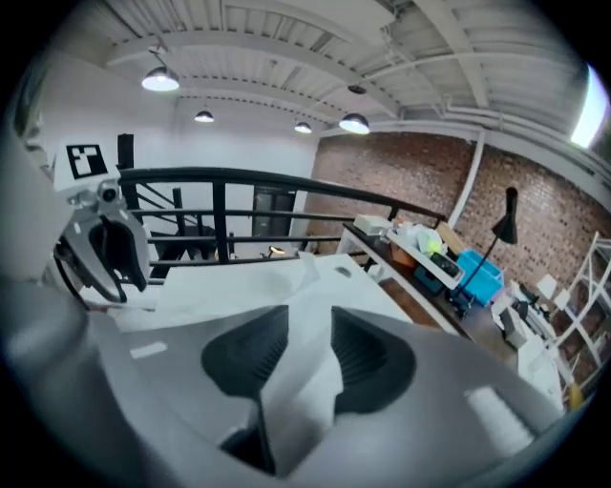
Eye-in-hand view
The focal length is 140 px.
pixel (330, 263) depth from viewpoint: 0.50 m.
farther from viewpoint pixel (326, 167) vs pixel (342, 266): Pixel (326, 167).
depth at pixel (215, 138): 3.89 m.
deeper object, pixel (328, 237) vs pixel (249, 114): Pixel (249, 114).
